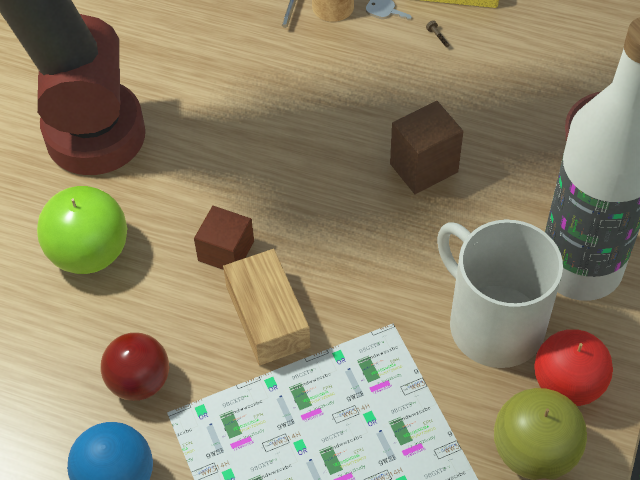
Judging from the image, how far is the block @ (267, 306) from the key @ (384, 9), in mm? 394 mm
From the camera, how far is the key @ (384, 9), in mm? 1278 mm
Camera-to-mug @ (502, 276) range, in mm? 1076 mm
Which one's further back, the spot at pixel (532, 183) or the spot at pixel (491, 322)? The spot at pixel (532, 183)
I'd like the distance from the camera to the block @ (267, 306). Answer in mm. 1044 mm
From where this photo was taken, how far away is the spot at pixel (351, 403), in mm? 1033 mm
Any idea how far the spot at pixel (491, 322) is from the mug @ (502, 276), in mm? 95 mm
